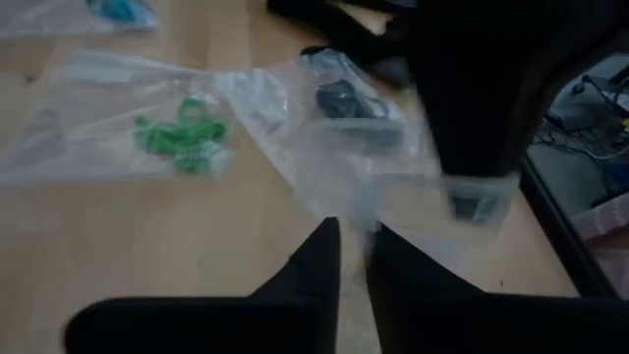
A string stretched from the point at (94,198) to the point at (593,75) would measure 313 centimetres.
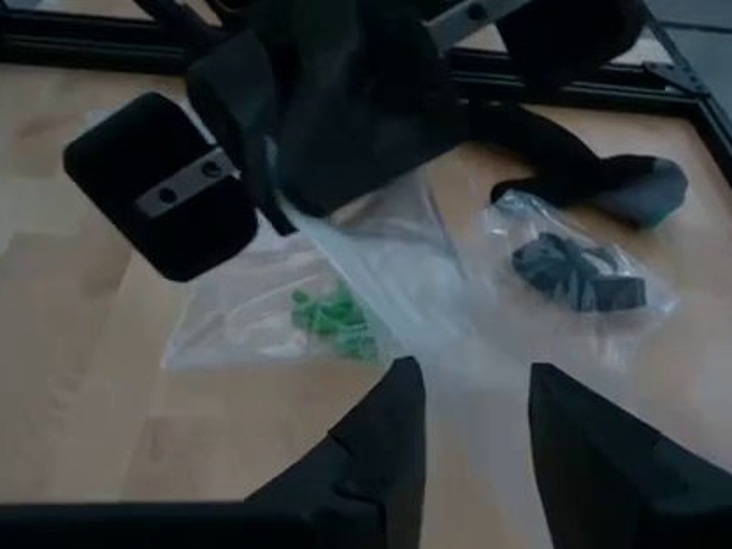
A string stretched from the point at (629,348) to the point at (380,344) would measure 18 centimetres.
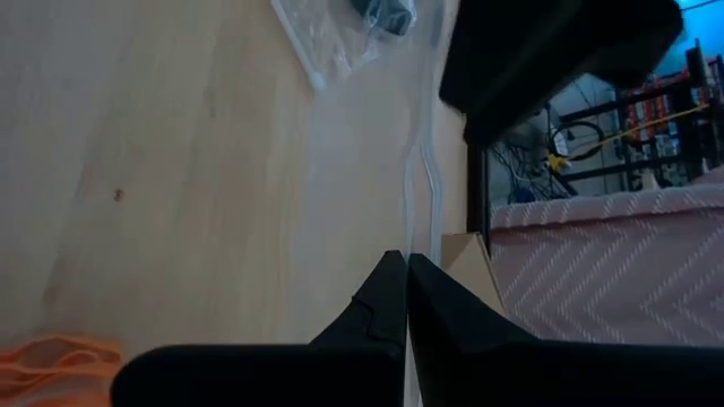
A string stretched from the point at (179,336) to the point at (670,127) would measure 284 centimetres.
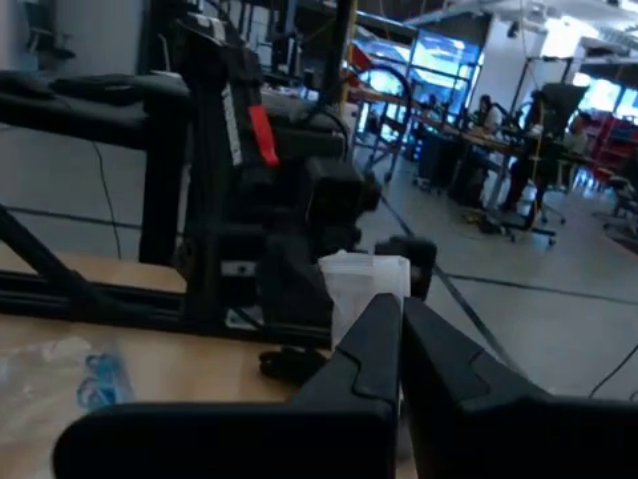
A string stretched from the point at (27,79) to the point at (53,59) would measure 432 centimetres.
